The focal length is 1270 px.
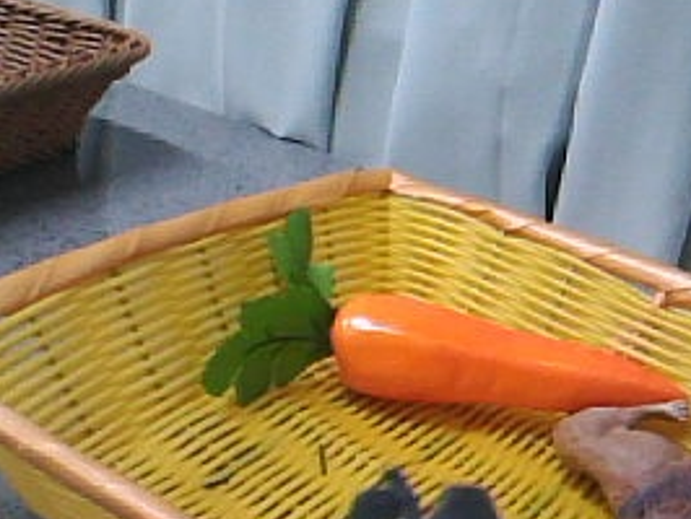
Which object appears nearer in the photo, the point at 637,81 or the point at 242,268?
the point at 242,268

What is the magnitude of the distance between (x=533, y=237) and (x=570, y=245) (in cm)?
1.7

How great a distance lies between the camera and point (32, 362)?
0.423 meters

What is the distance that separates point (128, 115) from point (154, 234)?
0.355 m

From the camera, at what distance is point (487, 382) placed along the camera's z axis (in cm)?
48.6

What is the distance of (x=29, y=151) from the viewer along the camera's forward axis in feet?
2.265

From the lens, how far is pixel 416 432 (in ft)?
1.607

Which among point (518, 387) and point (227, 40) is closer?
point (518, 387)

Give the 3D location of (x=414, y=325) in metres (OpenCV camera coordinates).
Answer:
(0.027, 0.026, 0.489)

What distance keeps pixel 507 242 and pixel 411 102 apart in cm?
21.3

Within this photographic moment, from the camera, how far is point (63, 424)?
0.427 metres

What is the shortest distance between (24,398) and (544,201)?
0.382m

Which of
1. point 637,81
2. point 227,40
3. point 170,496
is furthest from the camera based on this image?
point 227,40

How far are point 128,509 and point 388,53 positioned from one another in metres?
0.507

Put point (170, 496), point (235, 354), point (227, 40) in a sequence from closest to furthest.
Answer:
point (170, 496)
point (235, 354)
point (227, 40)

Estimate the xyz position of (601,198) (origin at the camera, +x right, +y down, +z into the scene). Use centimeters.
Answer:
(14.2, -3.4, 69.9)

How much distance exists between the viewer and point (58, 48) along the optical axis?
2.432ft

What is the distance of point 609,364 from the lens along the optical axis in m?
0.486

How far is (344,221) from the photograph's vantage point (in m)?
0.559

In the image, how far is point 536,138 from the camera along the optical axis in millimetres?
704

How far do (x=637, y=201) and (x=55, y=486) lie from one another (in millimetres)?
430

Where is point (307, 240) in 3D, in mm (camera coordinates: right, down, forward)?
(-16, -8, 537)

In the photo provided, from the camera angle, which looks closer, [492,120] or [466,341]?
[466,341]
